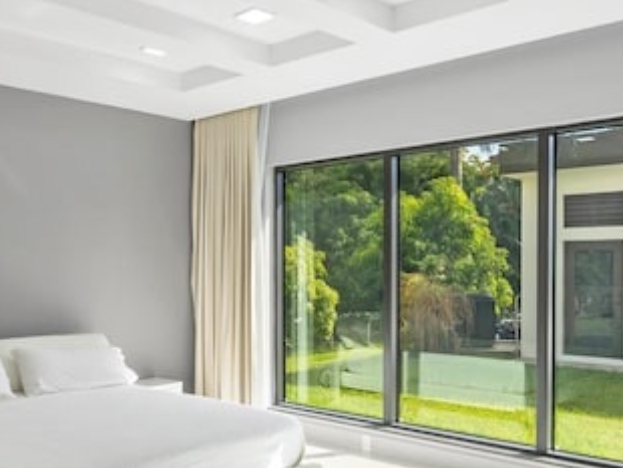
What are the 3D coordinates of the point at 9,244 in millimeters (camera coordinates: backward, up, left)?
(-4790, -69, 2140)

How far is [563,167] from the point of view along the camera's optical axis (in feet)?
15.4

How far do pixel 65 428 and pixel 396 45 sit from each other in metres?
2.80

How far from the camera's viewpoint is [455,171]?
514cm

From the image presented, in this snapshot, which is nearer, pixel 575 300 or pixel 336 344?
pixel 575 300

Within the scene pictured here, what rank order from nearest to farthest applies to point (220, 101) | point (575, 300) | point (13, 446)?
point (13, 446), point (575, 300), point (220, 101)

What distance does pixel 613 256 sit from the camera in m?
4.50

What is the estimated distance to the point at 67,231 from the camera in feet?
16.9

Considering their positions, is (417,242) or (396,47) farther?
(417,242)

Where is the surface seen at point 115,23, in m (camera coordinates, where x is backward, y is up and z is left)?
(-3.77, 1.14, 1.06)

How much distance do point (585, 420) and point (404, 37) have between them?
2542 millimetres

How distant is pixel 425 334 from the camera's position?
17.3ft

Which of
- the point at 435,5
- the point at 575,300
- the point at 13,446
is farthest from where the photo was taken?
the point at 575,300

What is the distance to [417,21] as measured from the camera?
13.0ft

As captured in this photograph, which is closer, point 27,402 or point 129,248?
point 27,402

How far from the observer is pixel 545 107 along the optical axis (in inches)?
180

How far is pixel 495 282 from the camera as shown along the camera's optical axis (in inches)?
195

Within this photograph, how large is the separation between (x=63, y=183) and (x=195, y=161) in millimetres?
1287

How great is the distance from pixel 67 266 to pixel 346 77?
2437mm

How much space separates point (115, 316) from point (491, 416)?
9.29 ft

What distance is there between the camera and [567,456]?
15.0 ft

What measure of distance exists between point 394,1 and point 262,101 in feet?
5.73

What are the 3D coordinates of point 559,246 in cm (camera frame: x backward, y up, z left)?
(-469, -8, -150)
